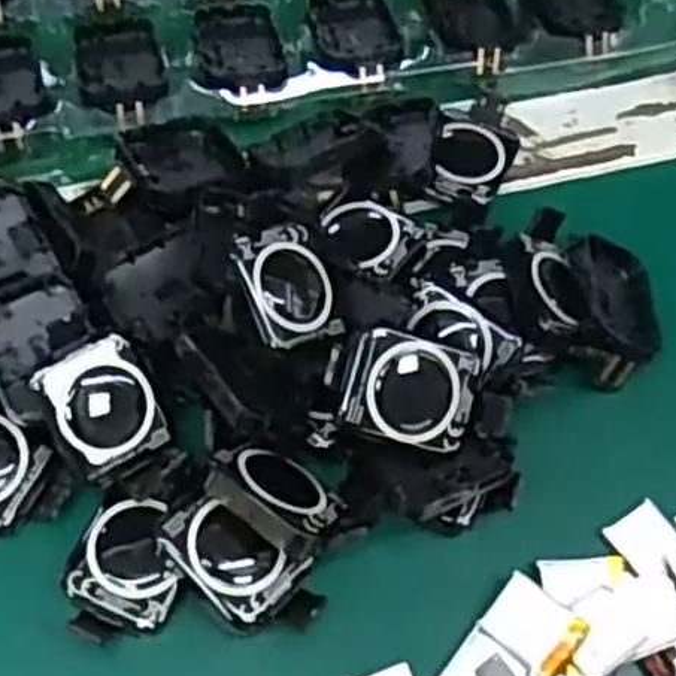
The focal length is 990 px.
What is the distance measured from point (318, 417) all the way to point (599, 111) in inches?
7.05

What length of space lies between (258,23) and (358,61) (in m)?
0.043

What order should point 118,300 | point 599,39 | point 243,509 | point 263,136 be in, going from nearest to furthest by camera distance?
point 243,509, point 118,300, point 263,136, point 599,39

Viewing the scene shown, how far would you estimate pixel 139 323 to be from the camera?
11.83 inches

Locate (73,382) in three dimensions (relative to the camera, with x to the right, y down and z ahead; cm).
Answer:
(-7.6, 1.3, 28.0)

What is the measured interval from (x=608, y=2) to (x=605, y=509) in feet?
0.710

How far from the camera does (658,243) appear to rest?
35.6 centimetres

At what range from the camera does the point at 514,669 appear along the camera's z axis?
27.7 centimetres

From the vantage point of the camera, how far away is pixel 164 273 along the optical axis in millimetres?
310

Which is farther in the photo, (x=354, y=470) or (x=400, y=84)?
(x=400, y=84)

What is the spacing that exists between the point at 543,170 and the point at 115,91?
162mm

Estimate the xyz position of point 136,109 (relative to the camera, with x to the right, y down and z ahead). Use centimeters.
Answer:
(-7.4, -8.4, 35.5)

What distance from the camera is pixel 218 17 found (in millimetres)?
382

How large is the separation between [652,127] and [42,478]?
25.9 cm

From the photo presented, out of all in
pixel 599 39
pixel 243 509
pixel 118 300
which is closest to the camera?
pixel 243 509

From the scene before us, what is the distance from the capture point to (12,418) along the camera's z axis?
0.942 ft

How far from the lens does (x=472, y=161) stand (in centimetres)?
35.5

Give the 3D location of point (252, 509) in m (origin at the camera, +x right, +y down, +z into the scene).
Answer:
(-0.023, 0.047, 0.270)

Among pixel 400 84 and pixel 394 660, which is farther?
pixel 400 84

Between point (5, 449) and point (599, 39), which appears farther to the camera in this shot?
point (599, 39)

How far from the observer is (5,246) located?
0.309 metres

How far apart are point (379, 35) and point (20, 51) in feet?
0.457

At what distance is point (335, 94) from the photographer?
368 millimetres
